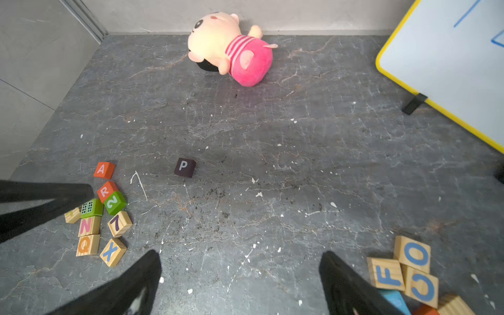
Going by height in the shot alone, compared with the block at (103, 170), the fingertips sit lower.
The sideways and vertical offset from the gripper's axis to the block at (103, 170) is 0.282 metres left and 0.092 metres down.
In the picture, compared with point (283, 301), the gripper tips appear higher.
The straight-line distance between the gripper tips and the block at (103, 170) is 0.383 metres.
